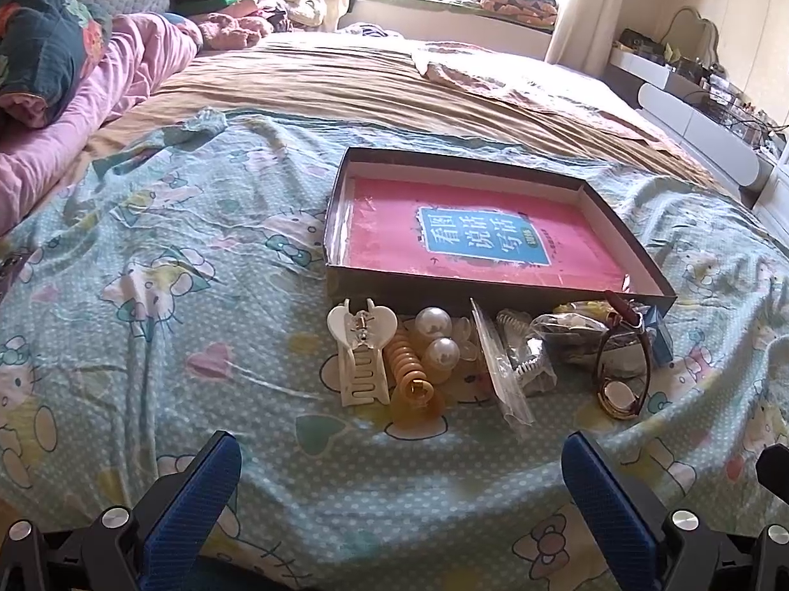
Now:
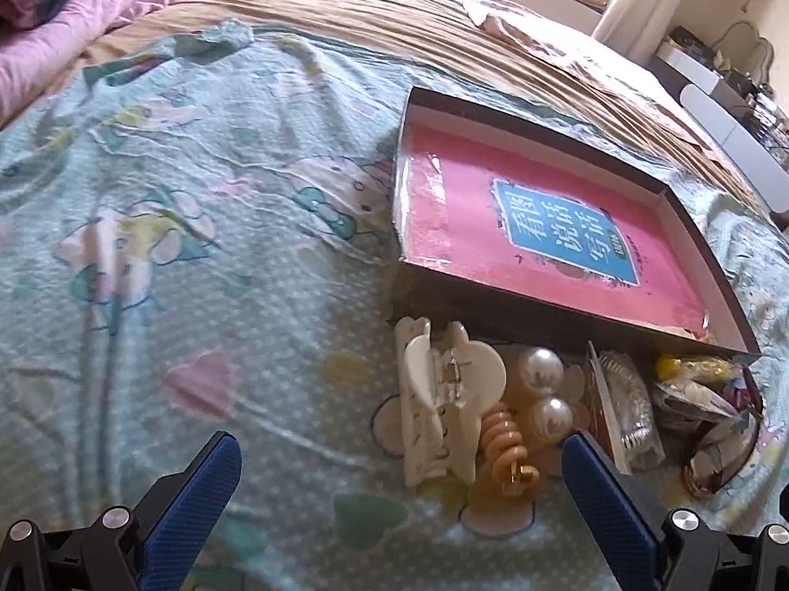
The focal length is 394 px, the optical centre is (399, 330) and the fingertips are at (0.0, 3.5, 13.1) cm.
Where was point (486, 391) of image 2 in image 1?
[384, 333]
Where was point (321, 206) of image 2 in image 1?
[285, 246]
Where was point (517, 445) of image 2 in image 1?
[415, 370]
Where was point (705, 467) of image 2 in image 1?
[625, 396]
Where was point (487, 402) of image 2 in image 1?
[385, 339]
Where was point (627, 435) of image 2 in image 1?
[519, 364]
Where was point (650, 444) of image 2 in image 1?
[541, 369]
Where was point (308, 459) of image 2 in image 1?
[278, 397]
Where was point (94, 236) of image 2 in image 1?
[130, 282]
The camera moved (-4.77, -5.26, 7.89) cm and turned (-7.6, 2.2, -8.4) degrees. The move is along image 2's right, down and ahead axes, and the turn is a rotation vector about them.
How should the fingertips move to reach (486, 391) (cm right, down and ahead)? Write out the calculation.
In image 1: (384, 333)
Lens distortion: small
Without the rotation = (384, 333) rotated by (7.6, -2.2, 8.4) degrees = (372, 277)
Parallax in x = 372 − 486 = -114 px
Pixels from centre = 372 − 399 = -27 px
Depth = (focal length × move right − pixels from centre × move ahead) / parallax = (394 × (-4.77) − (-27) × 7.89) / (-114) = (-1879.38 − (-213.03)) / (-114) = -1666.35 / (-114) = 14.6 cm
Right of the camera = (x − centre x) × depth / focal length = (486 − 399) × 14.6 / 394 = 3.2 cm
Down from the camera = (y − centre y) × depth / focal length = (391 − 330) × 14.6 / 394 = 2.3 cm
From the fingertips = (right, down, depth) − fingertips = (3.2, 2.3, 14.6) − (0.0, 3.5, 13.1) = (3.2, -1.2, 1.5) cm
Between the fingers? no
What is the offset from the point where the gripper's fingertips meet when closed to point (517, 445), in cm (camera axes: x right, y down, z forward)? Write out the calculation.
In image 1: (415, 370)
Lens distortion: small
Without the rotation = (415, 370) rotated by (7.6, -2.2, 8.4) degrees = (398, 319)
Parallax in y = 319 − 445 = -126 px
Pixels from centre = 319 − 330 = -11 px
Depth = (focal length × move down − pixels from centre × move ahead) / parallax = (394 × (-5.26) − (-11) × 7.89) / (-126) = (-2072.44 − (-86.79)) / (-126) = -1985.65 / (-126) = 15.8 cm
Right of the camera ≈ 5.0 cm
Down from the camera ≈ 4.9 cm
From the fingertips = (right, down, depth) − fingertips = (5.0, 4.9, 15.8) − (0.0, 3.5, 13.1) = (5.0, 1.4, 2.7) cm
Between the fingers? no
